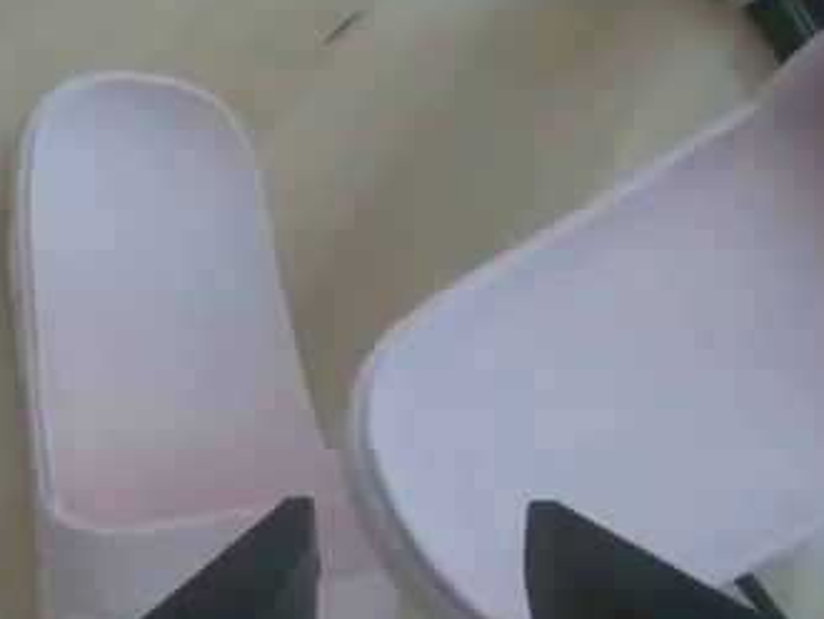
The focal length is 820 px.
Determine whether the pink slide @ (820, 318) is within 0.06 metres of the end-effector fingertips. No
